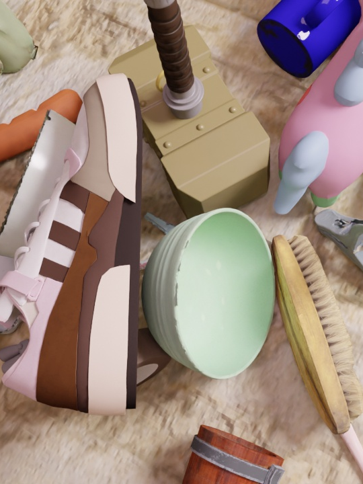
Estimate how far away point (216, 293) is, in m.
0.527
